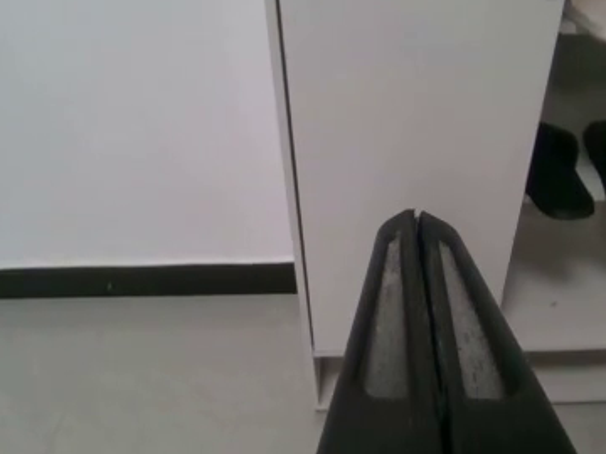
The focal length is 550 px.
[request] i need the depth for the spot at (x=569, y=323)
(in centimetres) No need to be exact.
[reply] 73 cm
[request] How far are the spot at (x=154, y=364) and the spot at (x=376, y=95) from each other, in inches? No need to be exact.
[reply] 24 in
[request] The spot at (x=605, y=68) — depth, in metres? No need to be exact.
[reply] 0.72 m
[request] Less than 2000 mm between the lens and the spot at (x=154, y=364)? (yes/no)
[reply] yes
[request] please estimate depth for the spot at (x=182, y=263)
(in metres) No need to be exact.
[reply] 0.97 m
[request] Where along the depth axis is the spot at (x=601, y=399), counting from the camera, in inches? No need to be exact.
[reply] 30 in
